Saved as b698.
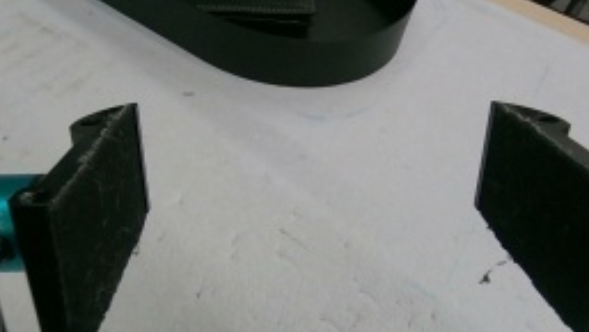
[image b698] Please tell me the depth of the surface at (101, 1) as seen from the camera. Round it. roughly 28 cm
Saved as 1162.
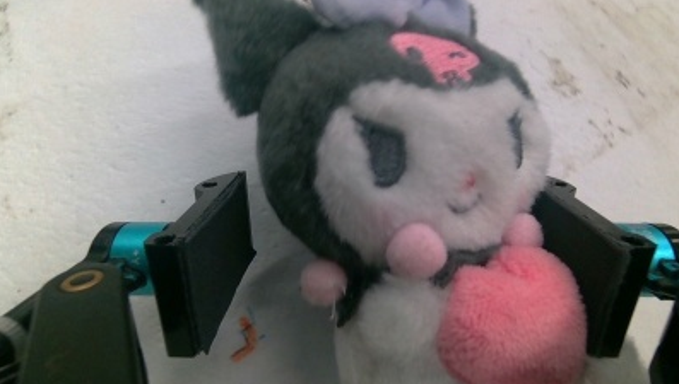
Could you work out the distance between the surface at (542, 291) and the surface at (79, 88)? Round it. roughly 15 cm
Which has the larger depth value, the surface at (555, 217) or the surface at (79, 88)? the surface at (79, 88)
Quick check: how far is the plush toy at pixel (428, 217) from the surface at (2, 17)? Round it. roughly 17 cm
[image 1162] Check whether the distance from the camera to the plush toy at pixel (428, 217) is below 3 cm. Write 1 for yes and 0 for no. 0
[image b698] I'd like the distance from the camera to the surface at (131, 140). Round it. roughly 10 cm
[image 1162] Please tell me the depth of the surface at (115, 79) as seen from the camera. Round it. roughly 13 cm
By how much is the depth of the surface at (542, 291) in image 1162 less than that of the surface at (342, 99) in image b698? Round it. 20 cm
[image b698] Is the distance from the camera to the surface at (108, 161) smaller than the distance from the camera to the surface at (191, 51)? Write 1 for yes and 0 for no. 1
